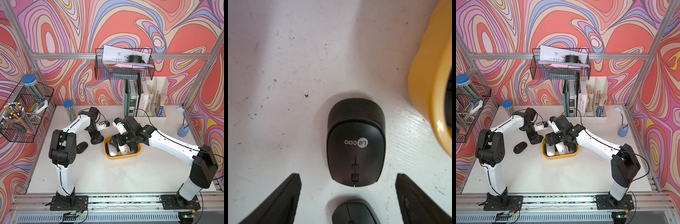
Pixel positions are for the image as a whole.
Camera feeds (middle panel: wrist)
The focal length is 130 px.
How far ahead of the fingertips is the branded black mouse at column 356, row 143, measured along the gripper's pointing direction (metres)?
Approx. 0.025m
